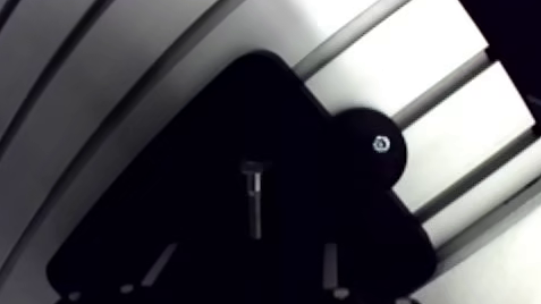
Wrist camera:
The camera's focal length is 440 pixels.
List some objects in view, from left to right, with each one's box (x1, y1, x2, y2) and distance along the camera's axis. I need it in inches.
silver metal bolt: [242, 161, 263, 240], 7.9 in
silver metal bolt: [372, 135, 391, 153], 8.1 in

